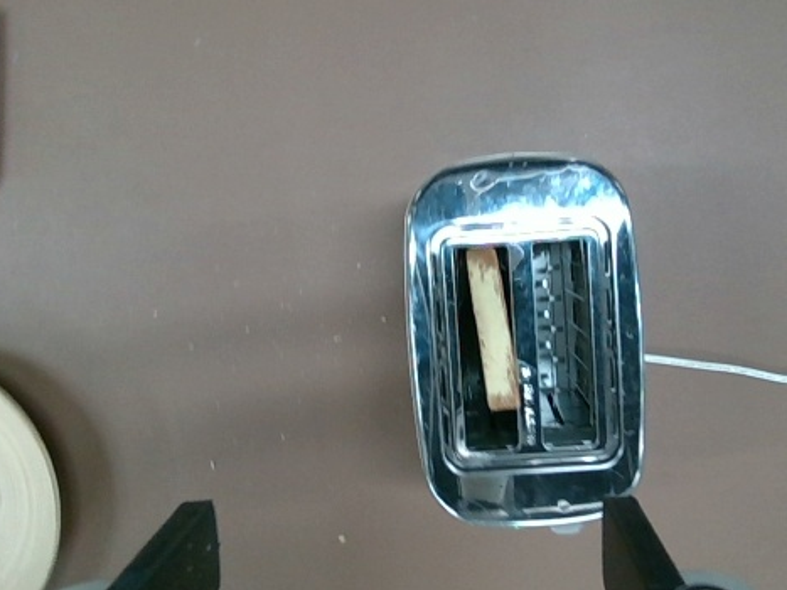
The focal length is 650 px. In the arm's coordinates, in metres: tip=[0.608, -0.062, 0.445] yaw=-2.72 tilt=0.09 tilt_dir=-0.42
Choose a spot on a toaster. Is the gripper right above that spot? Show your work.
Toaster: at (524, 346)
Where the gripper would land: (459, 342)
Offset right in the image ≈ 0.044 m
Offset up in the image ≈ -0.003 m
Image right, in the arm's axes = (cos(yaw), sin(yaw)) = (cos(-2.72), sin(-2.72)) = (-0.912, -0.409)
Image up, in the arm's axes = (-sin(yaw), cos(yaw)) = (0.409, -0.912)
Move = offset right × image right + offset up × image up = 0.044 × (-0.912, -0.409) + (-0.003) × (0.409, -0.912) = (-0.041, -0.015) m
Target = tip + move = (0.608, -0.062) + (-0.041, -0.015) = (0.567, -0.077) m
Distance to move = √((-0.041)² + (-0.015)²) = 0.044 m
Lined up (within 0.02 m)? 0.044 ≥ 0.02, so no
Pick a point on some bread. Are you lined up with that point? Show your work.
Bread: at (494, 326)
Where the gripper would land: (459, 342)
Offset right in the image ≈ 0.023 m
Offset up in the image ≈ 0.010 m
Image right, in the arm's axes = (cos(yaw), sin(yaw)) = (cos(-2.72), sin(-2.72)) = (-0.912, -0.409)
Image up, in the arm's axes = (-sin(yaw), cos(yaw)) = (0.409, -0.912)
Move = offset right × image right + offset up × image up = 0.023 × (-0.912, -0.409) + 0.010 × (0.409, -0.912) = (-0.017, -0.019) m
Target = tip + move = (0.608, -0.062) + (-0.017, -0.019) = (0.591, -0.081) m
Distance to move = √((-0.017)² + (-0.019)²) = 0.025 m
Lined up (within 0.02 m)? 0.025 ≥ 0.02, so no
